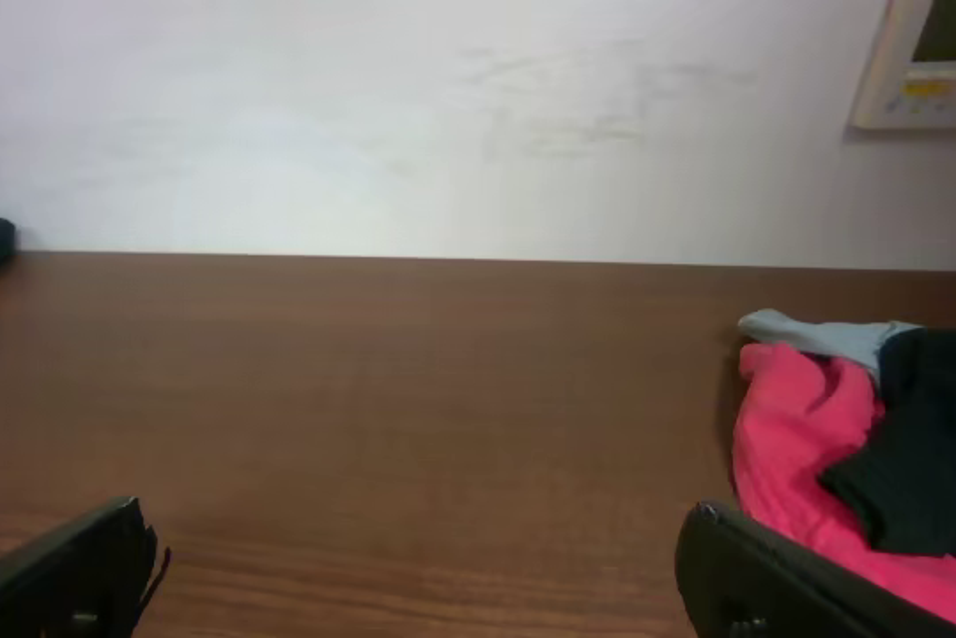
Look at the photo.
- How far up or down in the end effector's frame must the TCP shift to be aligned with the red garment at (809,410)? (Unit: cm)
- It's 12.0 cm down.
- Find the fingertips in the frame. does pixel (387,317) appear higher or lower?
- Pixel (387,317) is higher in the frame.
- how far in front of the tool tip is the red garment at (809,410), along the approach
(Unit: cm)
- 21.5 cm from the fingertips.
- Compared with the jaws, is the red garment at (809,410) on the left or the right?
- That's right.
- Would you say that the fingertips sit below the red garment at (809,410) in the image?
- Yes.
